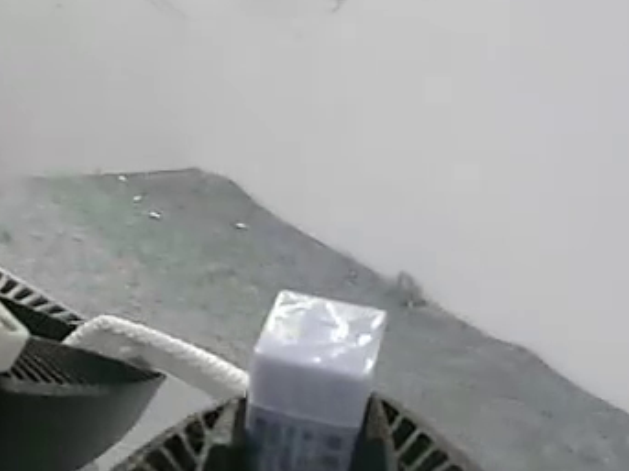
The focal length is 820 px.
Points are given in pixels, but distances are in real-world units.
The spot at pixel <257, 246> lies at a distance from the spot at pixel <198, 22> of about 0.251 meters.
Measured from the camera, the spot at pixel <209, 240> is 0.635 meters away.
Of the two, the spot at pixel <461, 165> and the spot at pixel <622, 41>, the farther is the spot at pixel <461, 165>.
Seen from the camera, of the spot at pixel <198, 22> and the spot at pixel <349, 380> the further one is the spot at pixel <198, 22>.
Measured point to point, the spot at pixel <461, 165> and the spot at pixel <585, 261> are 0.113 meters apart.
